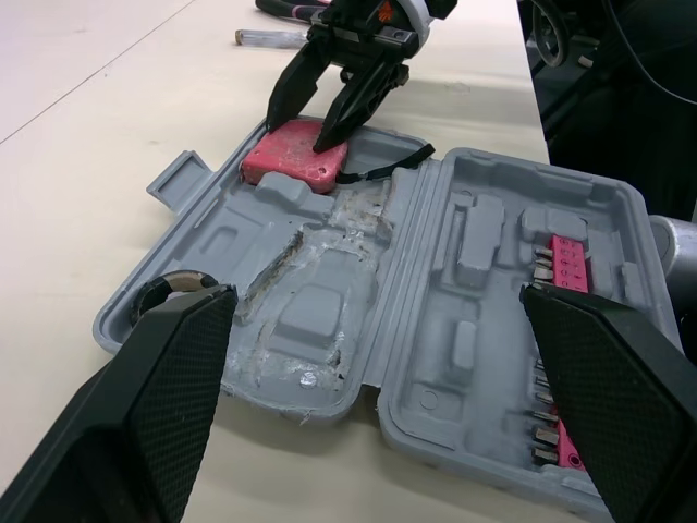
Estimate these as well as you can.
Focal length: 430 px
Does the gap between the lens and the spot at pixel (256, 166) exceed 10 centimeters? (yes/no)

yes

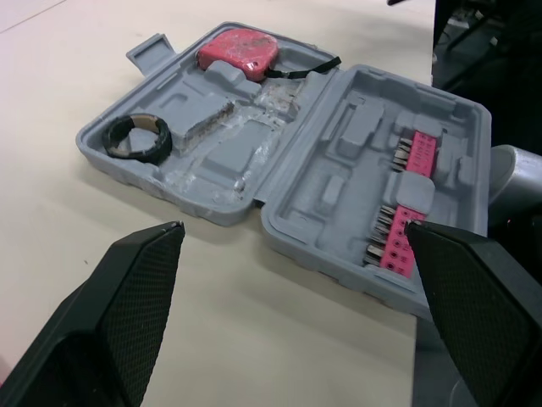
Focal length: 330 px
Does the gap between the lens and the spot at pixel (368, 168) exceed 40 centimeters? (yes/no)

no

